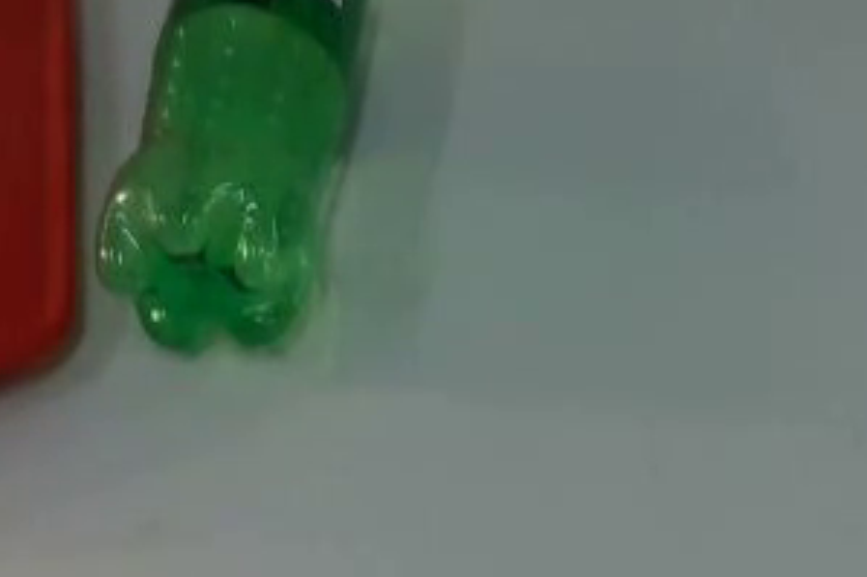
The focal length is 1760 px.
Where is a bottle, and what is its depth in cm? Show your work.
Pixel: (210, 236)
Edge pixels: (155, 66), (352, 101)
Size in pixels = sqrt((352 - 155)^2 + (101 - 66)^2) = 200 px
Actual size: about 5.9 cm
Depth = focal length * actual size / size in pixels = 1760 * 5.9 / 200 = 51.9 cm
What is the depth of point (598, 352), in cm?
52.3
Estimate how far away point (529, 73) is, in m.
0.609
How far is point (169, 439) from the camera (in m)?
0.504
